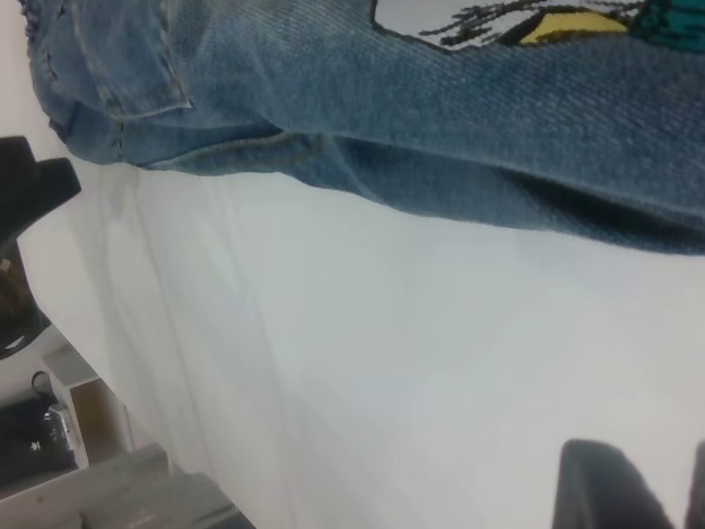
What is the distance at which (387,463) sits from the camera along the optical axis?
0.30m

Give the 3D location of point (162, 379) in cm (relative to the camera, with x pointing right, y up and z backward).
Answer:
(-12.4, -7.5, -51.9)

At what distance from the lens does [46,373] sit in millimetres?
3211

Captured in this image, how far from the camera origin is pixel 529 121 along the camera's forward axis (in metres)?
0.13

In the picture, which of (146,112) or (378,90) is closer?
(378,90)

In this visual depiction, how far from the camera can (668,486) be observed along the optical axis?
186 millimetres

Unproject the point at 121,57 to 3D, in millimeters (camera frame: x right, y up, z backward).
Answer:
(-74, 66, -257)

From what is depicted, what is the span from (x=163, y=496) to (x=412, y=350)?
3.906ft

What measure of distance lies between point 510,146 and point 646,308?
2.44 inches

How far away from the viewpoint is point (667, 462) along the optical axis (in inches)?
7.27

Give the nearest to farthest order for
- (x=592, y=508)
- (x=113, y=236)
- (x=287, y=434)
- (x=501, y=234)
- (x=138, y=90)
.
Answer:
(x=592, y=508) → (x=501, y=234) → (x=138, y=90) → (x=287, y=434) → (x=113, y=236)

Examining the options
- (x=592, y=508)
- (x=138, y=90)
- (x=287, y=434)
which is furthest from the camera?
(x=287, y=434)

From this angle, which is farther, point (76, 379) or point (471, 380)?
point (76, 379)

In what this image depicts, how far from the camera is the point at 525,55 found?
134mm

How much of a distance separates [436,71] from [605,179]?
0.04 m

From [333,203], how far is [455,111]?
13.1 centimetres

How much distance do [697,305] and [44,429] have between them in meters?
3.35

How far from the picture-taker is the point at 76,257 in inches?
24.00

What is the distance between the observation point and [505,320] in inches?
8.50

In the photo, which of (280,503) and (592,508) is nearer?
(592,508)

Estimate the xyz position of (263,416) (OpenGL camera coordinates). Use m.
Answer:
(-0.043, -0.074, -0.388)

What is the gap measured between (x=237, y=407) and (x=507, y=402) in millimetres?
219

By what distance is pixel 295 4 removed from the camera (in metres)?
0.17
